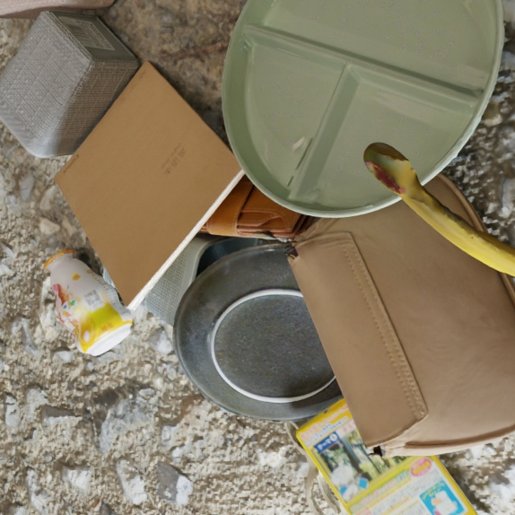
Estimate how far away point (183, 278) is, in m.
0.710
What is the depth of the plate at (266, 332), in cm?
68.9
